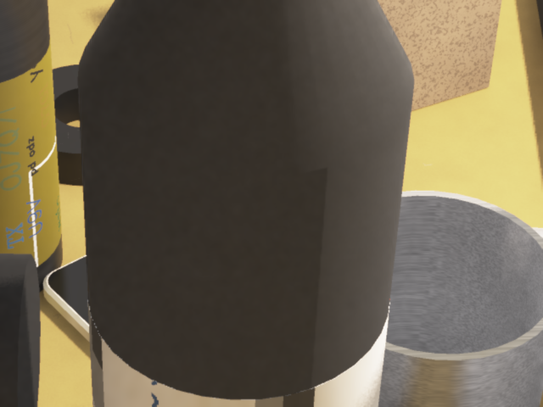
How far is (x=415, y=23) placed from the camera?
77.3 cm

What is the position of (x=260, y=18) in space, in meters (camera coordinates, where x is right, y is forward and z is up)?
(-0.003, 0.385, 0.044)

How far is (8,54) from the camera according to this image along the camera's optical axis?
615 mm

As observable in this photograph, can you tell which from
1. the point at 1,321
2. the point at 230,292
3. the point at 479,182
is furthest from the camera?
the point at 479,182

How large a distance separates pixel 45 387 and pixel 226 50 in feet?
0.988

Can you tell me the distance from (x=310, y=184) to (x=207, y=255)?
3.3 cm

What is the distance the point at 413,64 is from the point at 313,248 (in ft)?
1.278

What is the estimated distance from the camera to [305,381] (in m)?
0.443

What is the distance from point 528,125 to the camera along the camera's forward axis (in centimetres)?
80.4

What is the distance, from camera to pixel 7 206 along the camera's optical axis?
65.8cm

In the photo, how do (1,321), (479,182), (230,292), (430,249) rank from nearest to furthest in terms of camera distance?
1. (230,292)
2. (1,321)
3. (430,249)
4. (479,182)

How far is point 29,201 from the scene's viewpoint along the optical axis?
0.664 m

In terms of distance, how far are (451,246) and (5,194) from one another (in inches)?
7.07

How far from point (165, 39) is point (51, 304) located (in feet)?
1.047

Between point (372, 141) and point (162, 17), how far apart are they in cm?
6.0

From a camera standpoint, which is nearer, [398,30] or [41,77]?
[41,77]

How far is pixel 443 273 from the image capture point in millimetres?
633

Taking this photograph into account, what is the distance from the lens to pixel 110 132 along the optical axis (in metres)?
0.403

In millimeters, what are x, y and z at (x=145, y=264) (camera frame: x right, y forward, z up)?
(-33, 421, -16)

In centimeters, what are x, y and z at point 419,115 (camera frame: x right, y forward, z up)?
(7.3, 80.7, 4.3)

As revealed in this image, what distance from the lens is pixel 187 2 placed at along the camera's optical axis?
38.8 cm

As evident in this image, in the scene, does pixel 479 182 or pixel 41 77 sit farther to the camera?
pixel 479 182
